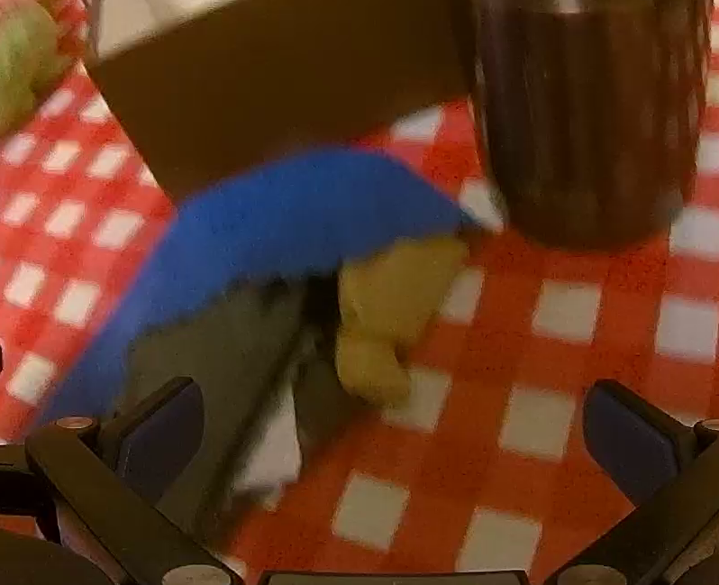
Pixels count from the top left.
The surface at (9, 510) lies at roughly 0.092 m from the camera.
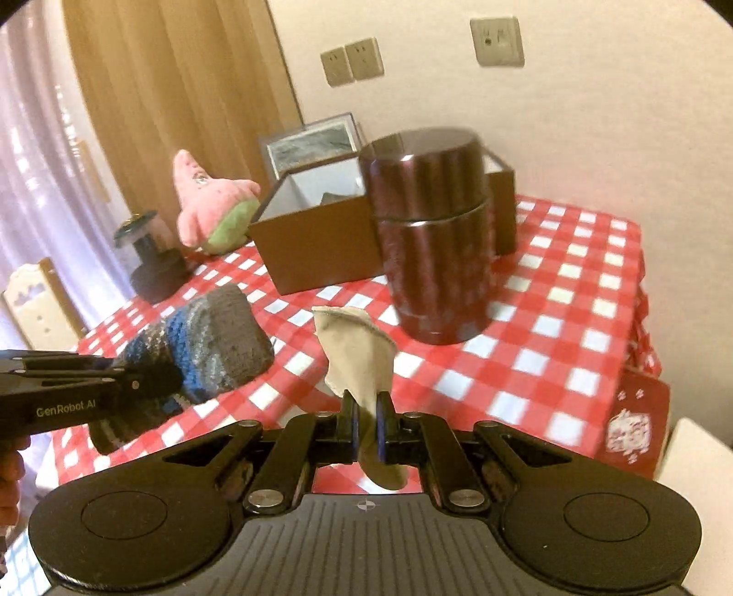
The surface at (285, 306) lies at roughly 0.465 m from the camera.
